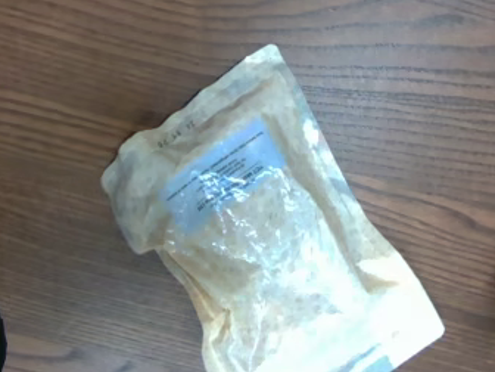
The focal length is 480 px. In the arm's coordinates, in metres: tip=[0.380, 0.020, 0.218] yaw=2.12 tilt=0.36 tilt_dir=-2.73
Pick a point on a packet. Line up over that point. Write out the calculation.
Packet: at (224, 183)
Where the gripper would land: (231, 187)
Offset right in the picture ≈ -0.003 m
Offset up in the picture ≈ 0.002 m
Picture right, in the arm's axes = (cos(yaw), sin(yaw)) = (cos(2.12), sin(2.12)) = (-0.522, 0.853)
Picture up, in the arm's axes = (-sin(yaw), cos(yaw)) = (-0.853, -0.522)
Move = offset right × picture right + offset up × picture up = -0.003 × (-0.522, 0.853) + 0.002 × (-0.853, -0.522) = (0.000, -0.004) m
Target = tip + move = (0.380, 0.020) + (0.000, -0.004) = (0.380, 0.016) m
Distance to move = √(0.000² + (-0.004)²) = 0.004 m
Lined up before the move (within 0.02 m)? 0.004 < 0.02, so yes
